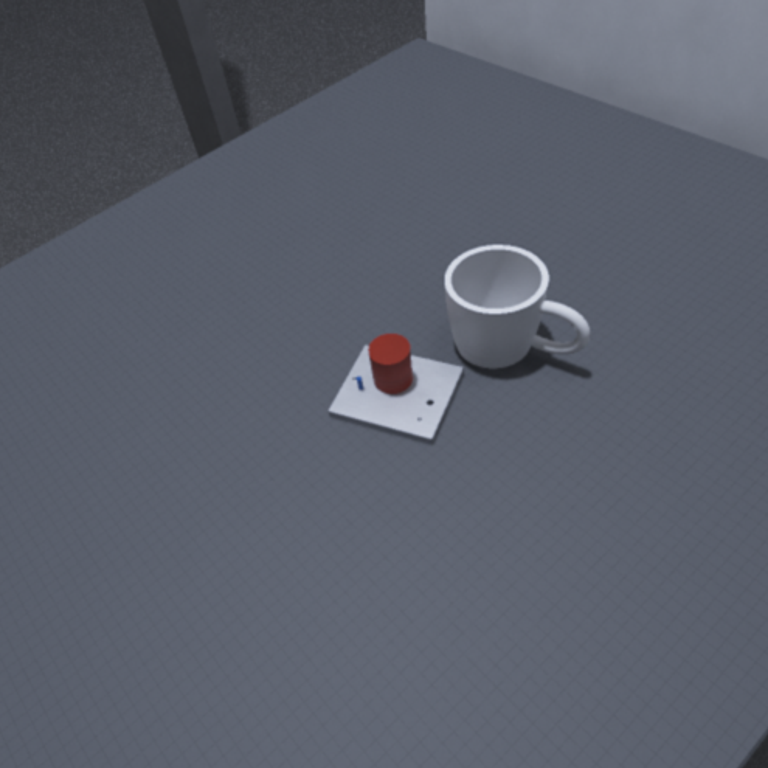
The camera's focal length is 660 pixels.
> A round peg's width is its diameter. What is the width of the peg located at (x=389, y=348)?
Roughly 3.5 cm
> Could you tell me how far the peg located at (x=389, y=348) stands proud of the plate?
Roughly 3.8 cm
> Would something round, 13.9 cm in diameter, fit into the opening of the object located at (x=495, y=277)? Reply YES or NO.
NO
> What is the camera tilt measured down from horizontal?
Roughly 49°
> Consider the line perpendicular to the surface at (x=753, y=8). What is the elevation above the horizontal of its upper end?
Roughly 0°
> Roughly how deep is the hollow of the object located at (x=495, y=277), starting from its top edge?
Roughly 7.0 cm
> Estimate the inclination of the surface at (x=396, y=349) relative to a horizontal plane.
Roughly 0°
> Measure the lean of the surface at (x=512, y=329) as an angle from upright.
Roughly 3°
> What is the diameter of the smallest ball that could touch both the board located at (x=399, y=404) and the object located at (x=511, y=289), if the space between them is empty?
Roughly 1.1 cm
